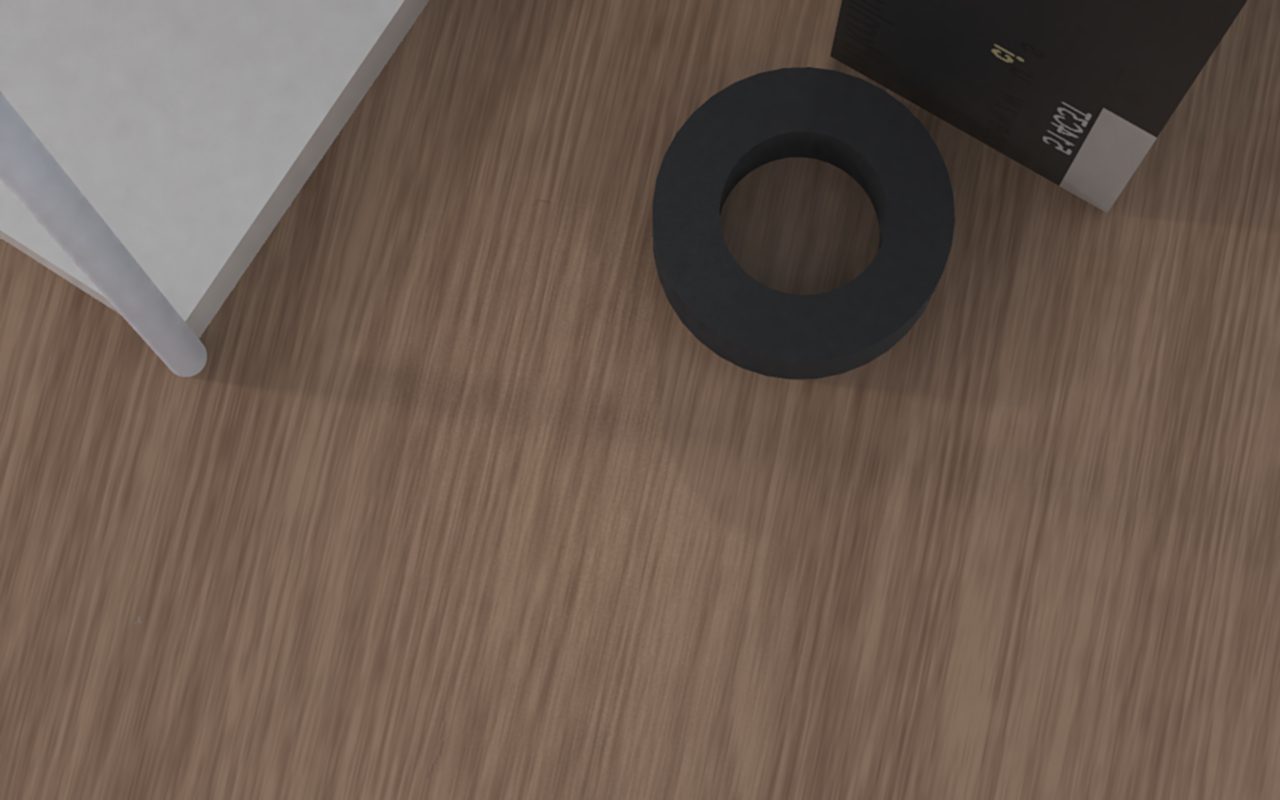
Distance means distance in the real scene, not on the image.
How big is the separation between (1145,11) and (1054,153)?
9.0cm

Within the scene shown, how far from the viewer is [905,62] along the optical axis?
21.22 inches

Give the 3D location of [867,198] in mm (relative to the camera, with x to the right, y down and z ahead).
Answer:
(45, -40, 557)

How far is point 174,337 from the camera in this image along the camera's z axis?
52.0 centimetres

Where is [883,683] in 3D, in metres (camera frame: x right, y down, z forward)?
(0.047, 0.054, 0.540)

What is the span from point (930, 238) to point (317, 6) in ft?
0.41

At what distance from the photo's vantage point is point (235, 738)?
21.21 inches

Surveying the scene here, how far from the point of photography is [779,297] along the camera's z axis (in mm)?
534

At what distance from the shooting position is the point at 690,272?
535 mm

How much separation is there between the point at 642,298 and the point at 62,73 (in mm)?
120

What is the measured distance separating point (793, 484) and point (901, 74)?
0.269 feet

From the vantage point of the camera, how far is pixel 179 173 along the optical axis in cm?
54.1

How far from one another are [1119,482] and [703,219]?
9.6cm

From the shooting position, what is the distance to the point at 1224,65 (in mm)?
561

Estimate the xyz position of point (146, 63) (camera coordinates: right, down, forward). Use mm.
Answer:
(-95, -65, 545)

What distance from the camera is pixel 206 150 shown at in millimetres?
542

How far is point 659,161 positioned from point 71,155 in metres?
0.11

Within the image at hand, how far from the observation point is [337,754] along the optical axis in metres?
0.54
